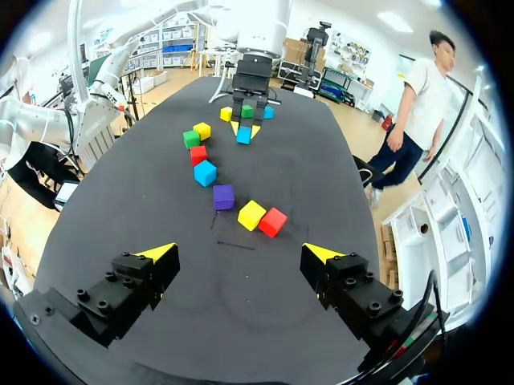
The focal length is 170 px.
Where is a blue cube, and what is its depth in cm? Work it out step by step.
Pixel: (204, 170)
Endpoints: (197, 165), (213, 180)
Span in the image = sqrt((213 - 197)^2 + (180 - 165)^2) = 22 px
Actual span: about 3.9 cm
Depth = focal length * actual span / span in the image = 170 * 3.9 / 22 = 30.1 cm
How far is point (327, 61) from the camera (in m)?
2.900
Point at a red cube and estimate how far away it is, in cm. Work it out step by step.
Pixel: (274, 220)
Endpoints: (264, 233), (280, 211)
Span in the image = sqrt((280 - 264)^2 + (233 - 211)^2) = 27 px
Actual span: about 4.1 cm
Depth = focal length * actual span / span in the image = 170 * 4.1 / 27 = 25.8 cm
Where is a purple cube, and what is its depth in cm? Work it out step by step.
Pixel: (223, 192)
Endpoints: (224, 185), (224, 209)
Span in the image = 209 - 185 = 24 px
Actual span: about 3.9 cm
Depth = focal length * actual span / span in the image = 170 * 3.9 / 24 = 27.6 cm
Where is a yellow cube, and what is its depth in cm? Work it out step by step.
Pixel: (252, 212)
Endpoints: (243, 225), (258, 205)
Span in the image = sqrt((258 - 243)^2 + (225 - 205)^2) = 25 px
Actual span: about 3.9 cm
Depth = focal length * actual span / span in the image = 170 * 3.9 / 25 = 26.5 cm
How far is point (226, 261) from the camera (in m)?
0.227
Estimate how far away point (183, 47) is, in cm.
282.1
